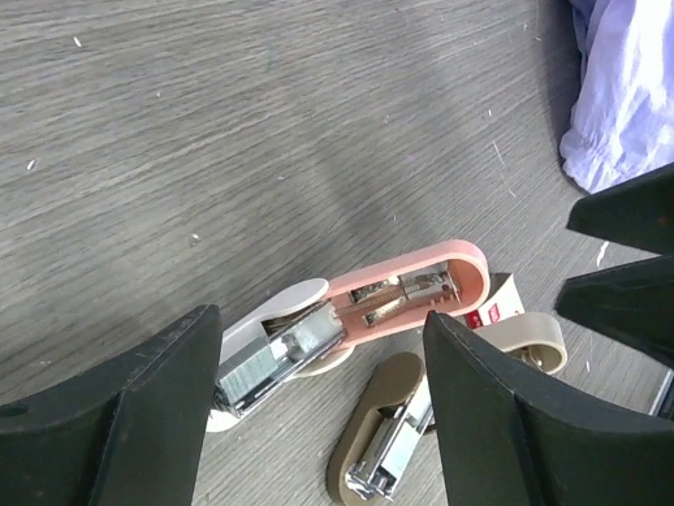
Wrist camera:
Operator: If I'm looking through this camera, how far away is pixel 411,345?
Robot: About 24cm.
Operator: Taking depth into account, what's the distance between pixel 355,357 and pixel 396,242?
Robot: Roughly 6cm in a straight line.
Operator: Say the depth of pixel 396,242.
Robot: 24cm, roughly.
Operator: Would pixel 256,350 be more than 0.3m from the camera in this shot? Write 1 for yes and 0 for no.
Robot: 0
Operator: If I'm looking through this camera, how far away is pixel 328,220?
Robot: That's 22cm.
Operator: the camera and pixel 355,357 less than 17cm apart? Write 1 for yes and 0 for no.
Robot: 0
